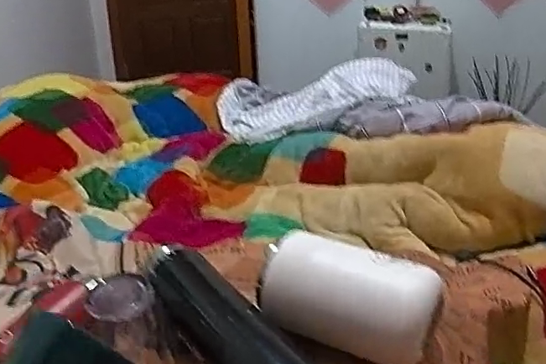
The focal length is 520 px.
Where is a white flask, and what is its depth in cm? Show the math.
Pixel: (353, 297)
Opposite edges: (334, 348), (363, 248)
Size in pixels = √((363 - 334)² + (348 - 248)²) = 104 px
Real size ≈ 8.1 cm
Depth = focal length · real size / size in pixels = 520 · 8.1 / 104 = 40.5 cm
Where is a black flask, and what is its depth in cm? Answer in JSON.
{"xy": [239, 344], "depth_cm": 36.3}
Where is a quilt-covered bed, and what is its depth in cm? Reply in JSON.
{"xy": [340, 176], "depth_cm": 84.6}
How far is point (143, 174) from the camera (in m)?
0.965
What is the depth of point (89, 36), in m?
2.829
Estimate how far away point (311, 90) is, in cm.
115.7
